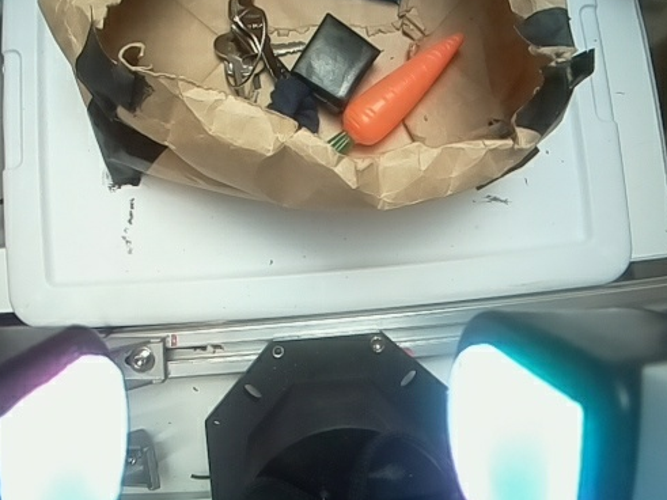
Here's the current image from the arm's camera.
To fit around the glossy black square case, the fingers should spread 40 millimeters.
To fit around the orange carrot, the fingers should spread 26 millimeters.
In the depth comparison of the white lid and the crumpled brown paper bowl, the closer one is the crumpled brown paper bowl.
